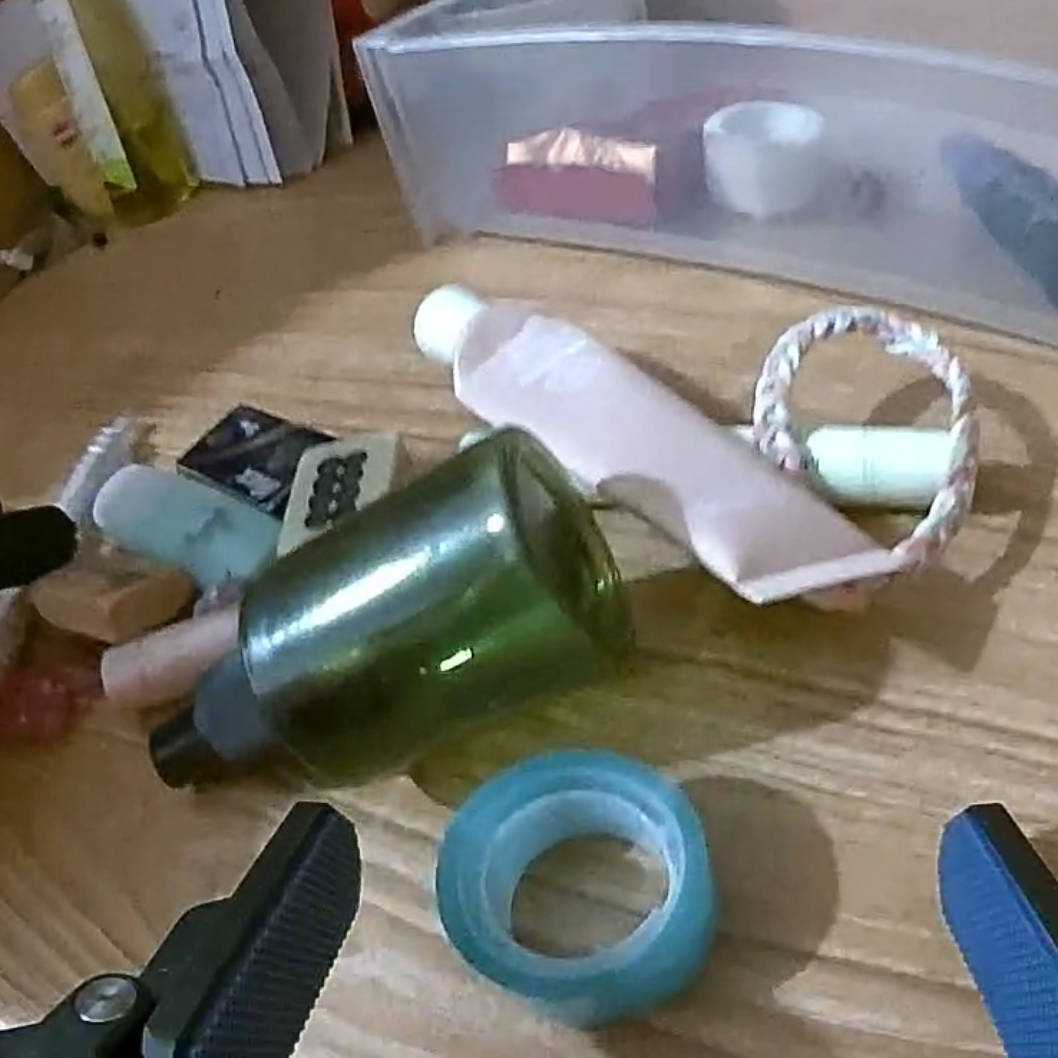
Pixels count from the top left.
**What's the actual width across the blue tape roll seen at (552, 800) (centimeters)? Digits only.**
3.9

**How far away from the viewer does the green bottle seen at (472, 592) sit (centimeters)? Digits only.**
11.8

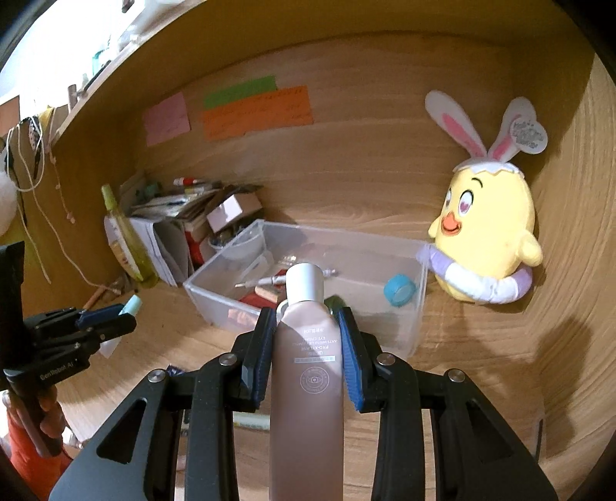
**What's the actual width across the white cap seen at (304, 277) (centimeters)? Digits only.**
2.0

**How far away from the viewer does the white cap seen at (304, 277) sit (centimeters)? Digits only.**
12.7

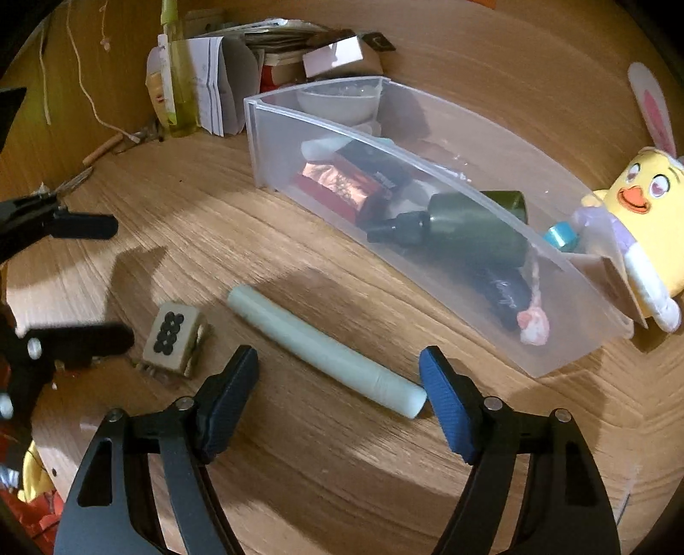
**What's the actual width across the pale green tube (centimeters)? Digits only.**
1.5

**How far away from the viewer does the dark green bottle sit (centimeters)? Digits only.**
10.8

